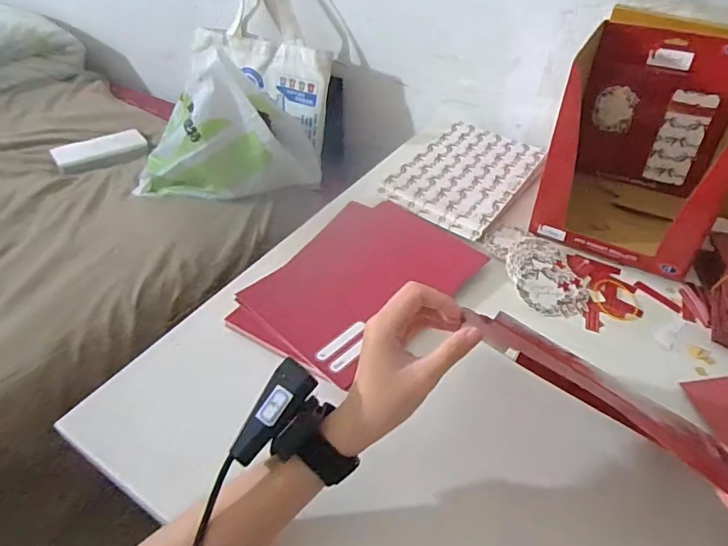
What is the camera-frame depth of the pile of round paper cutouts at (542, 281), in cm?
60.8
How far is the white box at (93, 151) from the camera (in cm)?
100.7
